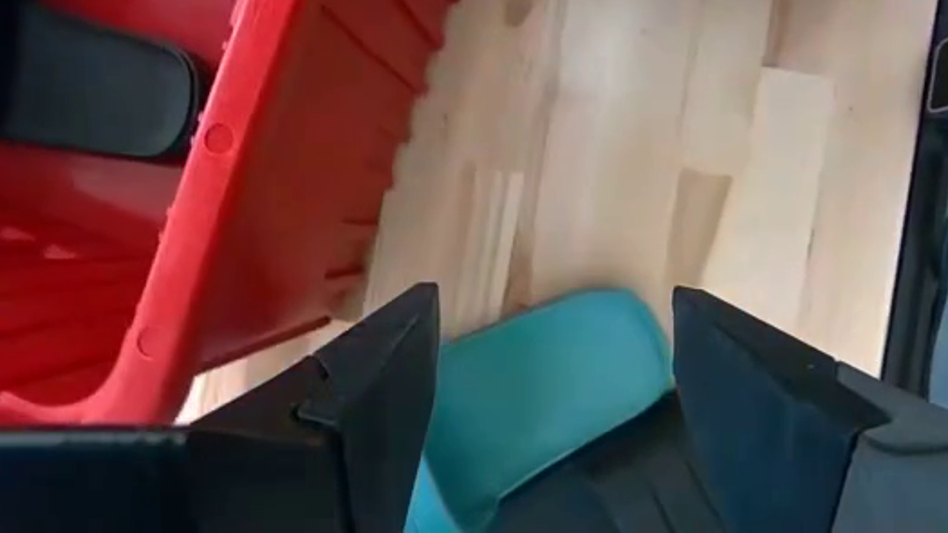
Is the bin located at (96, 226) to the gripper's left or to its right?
From what I can see, left.
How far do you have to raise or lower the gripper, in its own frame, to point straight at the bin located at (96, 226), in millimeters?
Shift 90 millimeters down.
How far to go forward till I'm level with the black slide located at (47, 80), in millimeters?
The black slide located at (47, 80): 300 millimeters.
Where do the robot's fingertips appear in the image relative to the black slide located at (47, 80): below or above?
The robot's fingertips appear below the black slide located at (47, 80) in the image.
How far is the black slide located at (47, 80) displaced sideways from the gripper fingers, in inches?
13 inches to the left or so.
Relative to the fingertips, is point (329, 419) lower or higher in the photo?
Point (329, 419) is lower in the photo.
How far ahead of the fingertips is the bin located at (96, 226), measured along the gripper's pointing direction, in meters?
0.27 meters more.
